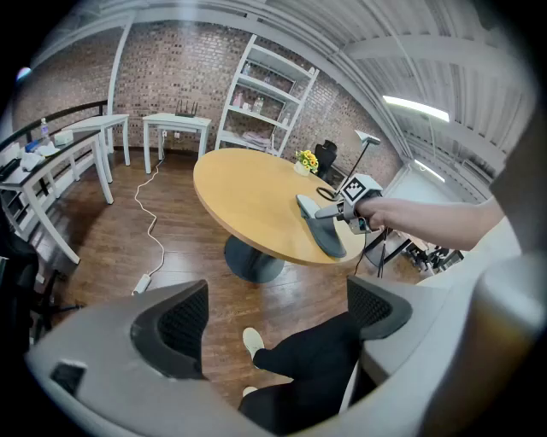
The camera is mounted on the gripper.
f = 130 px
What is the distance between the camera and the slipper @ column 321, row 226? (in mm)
Looks like 449 mm.

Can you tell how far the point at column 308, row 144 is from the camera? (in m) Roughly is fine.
The point at column 308, row 144 sits about 2.78 m away.

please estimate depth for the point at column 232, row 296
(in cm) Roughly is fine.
The camera is 85 cm from the point at column 232, row 296.

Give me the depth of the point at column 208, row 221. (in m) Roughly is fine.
The camera is 1.27 m from the point at column 208, row 221.

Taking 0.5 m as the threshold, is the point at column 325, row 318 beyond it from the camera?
yep

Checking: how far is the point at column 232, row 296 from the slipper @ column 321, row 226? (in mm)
841 mm or so.

